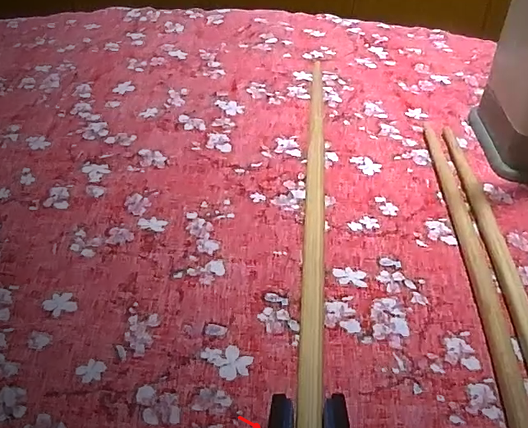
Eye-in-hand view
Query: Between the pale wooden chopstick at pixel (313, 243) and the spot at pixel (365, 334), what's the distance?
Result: 3.5 cm.
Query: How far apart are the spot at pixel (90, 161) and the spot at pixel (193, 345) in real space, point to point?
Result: 10.0 cm.
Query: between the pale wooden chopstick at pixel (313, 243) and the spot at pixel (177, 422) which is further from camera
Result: The pale wooden chopstick at pixel (313, 243).
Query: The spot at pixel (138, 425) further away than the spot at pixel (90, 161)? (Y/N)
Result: N.
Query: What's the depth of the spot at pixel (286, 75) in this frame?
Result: 25.8 cm.
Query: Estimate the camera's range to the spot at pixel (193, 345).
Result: 14.0 cm.
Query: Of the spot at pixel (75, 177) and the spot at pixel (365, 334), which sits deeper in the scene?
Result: The spot at pixel (75, 177).
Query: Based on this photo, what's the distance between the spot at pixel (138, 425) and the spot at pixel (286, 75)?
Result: 19.1 cm.
